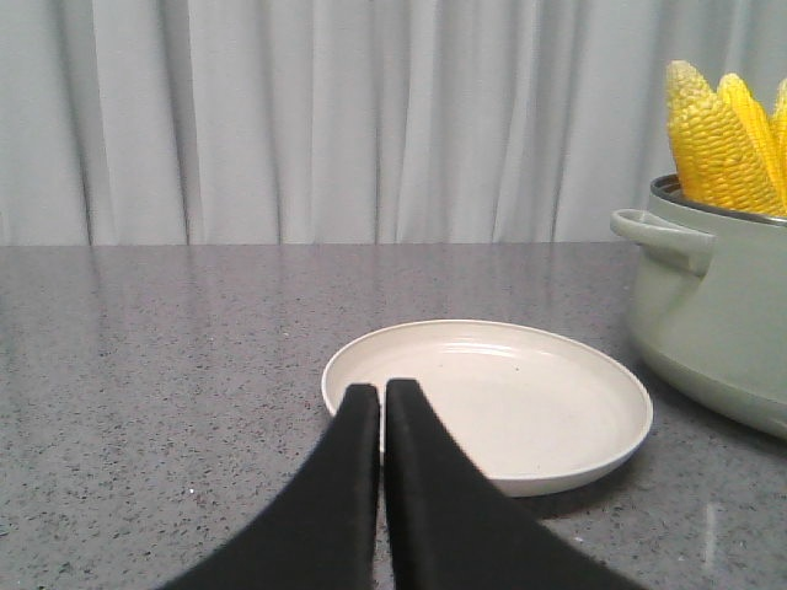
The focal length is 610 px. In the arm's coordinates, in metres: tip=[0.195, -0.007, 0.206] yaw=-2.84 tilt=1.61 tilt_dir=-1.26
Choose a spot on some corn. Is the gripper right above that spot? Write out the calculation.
Corn: at (722, 172)
Spot straight below the gripper: below the image
Offset right in the image ≈ 0.213 m
Offset up in the image ≈ 0.266 m
Image right, in the arm's axes = (cos(yaw), sin(yaw)) = (cos(-2.84), sin(-2.84)) = (-0.955, -0.297)
Image up, in the arm's axes = (-sin(yaw), cos(yaw)) = (0.297, -0.955)
Move = offset right × image right + offset up × image up = 0.213 × (-0.955, -0.297) + 0.266 × (0.297, -0.955) = (-0.124, -0.317) m
New position = tip + move = (0.195, -0.007) + (-0.124, -0.317) = (0.071, -0.324) m
Length of the move = √((-0.124)² + (-0.317)²) = 0.340 m
Lined up (within 0.02 m)? 0.340 ≥ 0.02, so no
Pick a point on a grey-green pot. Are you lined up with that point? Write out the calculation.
Grey-green pot: at (708, 301)
Spot straight below the gripper: below the image
Offset right in the image ≈ 0.197 m
Offset up in the image ≈ 0.227 m
Image right, in the arm's axes = (cos(yaw), sin(yaw)) = (cos(-2.84), sin(-2.84)) = (-0.955, -0.297)
Image up, in the arm's axes = (-sin(yaw), cos(yaw)) = (0.297, -0.955)
Move = offset right × image right + offset up × image up = 0.197 × (-0.955, -0.297) + 0.227 × (0.297, -0.955) = (-0.121, -0.275) m
New position = tip + move = (0.195, -0.007) + (-0.121, -0.275) = (0.074, -0.282) m
Length of the move = √((-0.121)² + (-0.275)²) = 0.300 m
Lined up (within 0.02 m)? 0.300 ≥ 0.02, so no
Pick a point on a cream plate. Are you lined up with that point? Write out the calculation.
Cream plate: at (547, 414)
Spot straight below the gripper: below the image
Offset right in the image ≈ 0.109 m
Offset up in the image ≈ 0.223 m
Image right, in the arm's axes = (cos(yaw), sin(yaw)) = (cos(-2.84), sin(-2.84)) = (-0.955, -0.297)
Image up, in the arm's axes = (-sin(yaw), cos(yaw)) = (0.297, -0.955)
Move = offset right × image right + offset up × image up = 0.109 × (-0.955, -0.297) + 0.223 × (0.297, -0.955) = (-0.038, -0.245) m
New position = tip + move = (0.195, -0.007) + (-0.038, -0.245) = (0.157, -0.252) m
Length of the move = √((-0.038)² + (-0.245)²) = 0.248 m
Lined up (within 0.02 m)? 0.248 ≥ 0.02, so no
